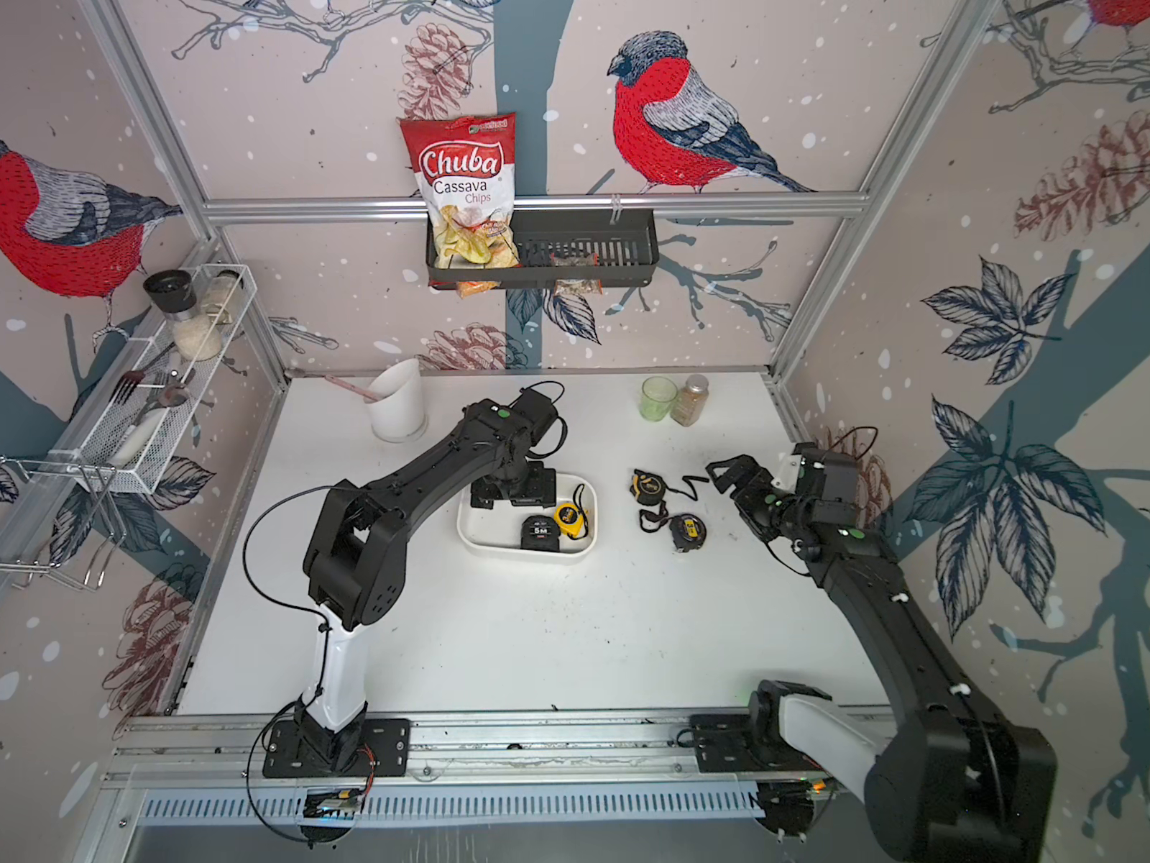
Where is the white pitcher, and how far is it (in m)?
(399, 416), 1.044 m
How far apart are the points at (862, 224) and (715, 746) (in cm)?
92.7
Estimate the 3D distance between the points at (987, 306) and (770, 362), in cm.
53.1
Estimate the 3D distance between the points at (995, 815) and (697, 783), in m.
0.395
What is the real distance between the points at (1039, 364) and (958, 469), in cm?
18.8
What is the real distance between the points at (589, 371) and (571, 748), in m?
0.781
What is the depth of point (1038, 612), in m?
0.676
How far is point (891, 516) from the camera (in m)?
0.929
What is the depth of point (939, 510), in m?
0.825
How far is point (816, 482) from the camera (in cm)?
64.6
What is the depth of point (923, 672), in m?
0.446
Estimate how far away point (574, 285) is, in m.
0.914
